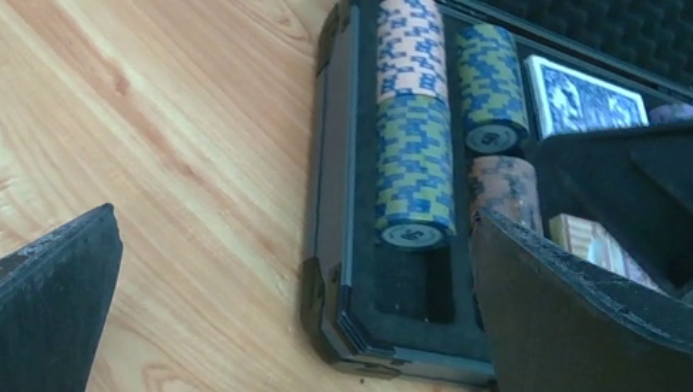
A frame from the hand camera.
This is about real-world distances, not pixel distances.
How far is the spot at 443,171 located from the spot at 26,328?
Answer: about 218 mm
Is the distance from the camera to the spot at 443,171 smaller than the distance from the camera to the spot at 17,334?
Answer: no
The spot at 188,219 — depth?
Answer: about 293 mm
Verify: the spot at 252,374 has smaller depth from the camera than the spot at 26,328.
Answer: no
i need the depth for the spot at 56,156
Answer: about 272 mm
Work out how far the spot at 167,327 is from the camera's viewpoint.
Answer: about 269 mm
